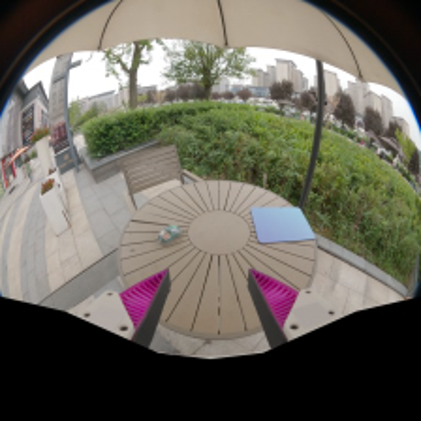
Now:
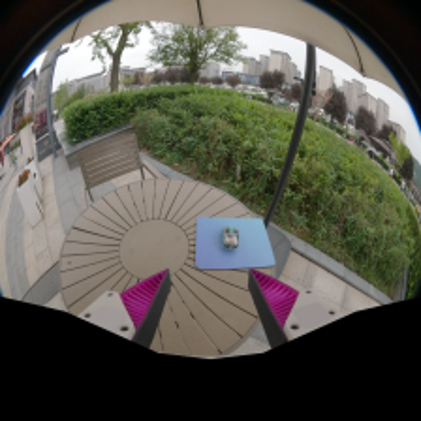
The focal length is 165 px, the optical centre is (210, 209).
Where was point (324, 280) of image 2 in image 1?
[348, 274]
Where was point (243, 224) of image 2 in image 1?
[286, 212]
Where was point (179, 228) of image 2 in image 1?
[237, 216]
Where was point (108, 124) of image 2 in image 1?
[132, 140]
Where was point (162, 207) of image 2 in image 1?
[219, 202]
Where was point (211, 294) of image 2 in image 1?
[274, 260]
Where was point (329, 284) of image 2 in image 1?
[353, 277]
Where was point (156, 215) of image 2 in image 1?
[216, 207]
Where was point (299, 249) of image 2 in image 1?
[324, 246]
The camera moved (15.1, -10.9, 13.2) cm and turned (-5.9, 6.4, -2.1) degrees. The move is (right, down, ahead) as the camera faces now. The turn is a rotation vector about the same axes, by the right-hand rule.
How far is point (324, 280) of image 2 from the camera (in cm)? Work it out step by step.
Same point in image 1: (348, 274)
Lens distortion: too large to triangulate
Depth: about 121.0 cm
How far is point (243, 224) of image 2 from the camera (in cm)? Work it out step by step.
Same point in image 1: (286, 212)
Lens distortion: too large to triangulate
Depth: about 61.2 cm
